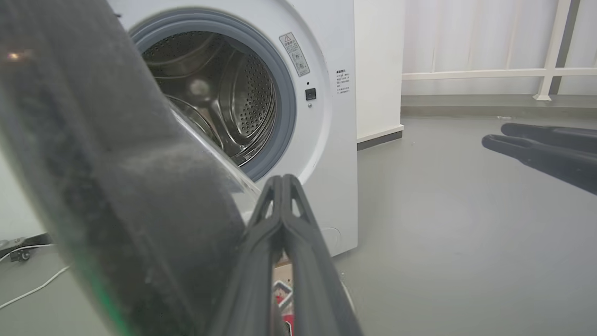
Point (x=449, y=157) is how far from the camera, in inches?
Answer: 45.4
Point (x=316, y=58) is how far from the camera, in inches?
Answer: 19.8
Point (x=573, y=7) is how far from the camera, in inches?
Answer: 42.4
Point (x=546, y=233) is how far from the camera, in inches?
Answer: 28.6
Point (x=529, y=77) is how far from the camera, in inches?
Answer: 51.1
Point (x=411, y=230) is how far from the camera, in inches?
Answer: 31.8
